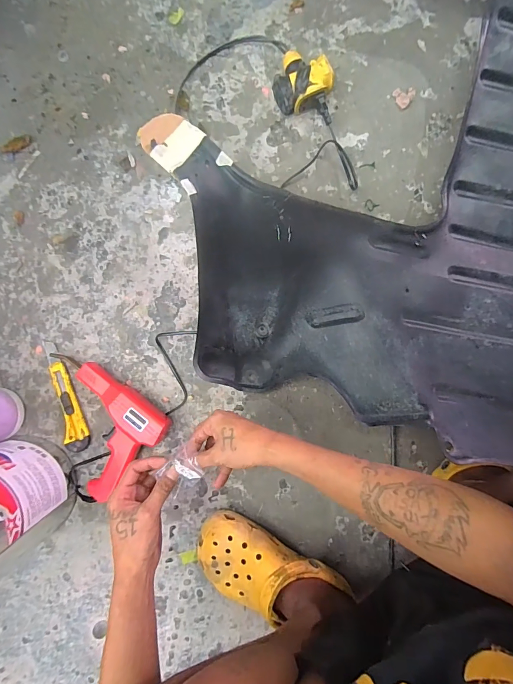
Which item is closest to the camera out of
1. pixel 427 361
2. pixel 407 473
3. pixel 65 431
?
pixel 407 473

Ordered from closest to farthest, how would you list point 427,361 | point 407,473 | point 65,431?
point 407,473
point 427,361
point 65,431

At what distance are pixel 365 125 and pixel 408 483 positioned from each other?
55.1 cm

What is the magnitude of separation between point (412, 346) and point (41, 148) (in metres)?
0.666

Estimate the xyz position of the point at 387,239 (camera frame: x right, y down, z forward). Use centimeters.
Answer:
(18.0, -14.0, 48.0)

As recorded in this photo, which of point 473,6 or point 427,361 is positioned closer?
point 427,361

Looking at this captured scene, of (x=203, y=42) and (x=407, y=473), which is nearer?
(x=407, y=473)

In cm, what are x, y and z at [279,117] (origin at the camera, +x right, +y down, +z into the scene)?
(3.8, -36.9, 57.6)

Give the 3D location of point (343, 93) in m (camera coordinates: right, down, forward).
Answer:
(0.144, -0.413, 0.581)

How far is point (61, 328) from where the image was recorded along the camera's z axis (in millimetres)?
571

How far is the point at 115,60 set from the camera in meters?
0.585

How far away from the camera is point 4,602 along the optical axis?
0.552 metres

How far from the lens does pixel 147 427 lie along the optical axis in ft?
1.712

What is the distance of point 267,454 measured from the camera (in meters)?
0.391

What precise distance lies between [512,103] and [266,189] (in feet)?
1.342

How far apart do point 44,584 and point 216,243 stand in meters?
0.597

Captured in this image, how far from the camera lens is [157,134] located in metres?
0.410

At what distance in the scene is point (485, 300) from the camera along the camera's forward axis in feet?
1.606

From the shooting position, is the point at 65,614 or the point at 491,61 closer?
the point at 491,61

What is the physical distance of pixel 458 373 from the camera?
49.5 centimetres

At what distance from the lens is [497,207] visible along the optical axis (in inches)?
20.19

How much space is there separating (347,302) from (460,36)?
1.652 ft

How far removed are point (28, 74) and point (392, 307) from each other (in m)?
0.702
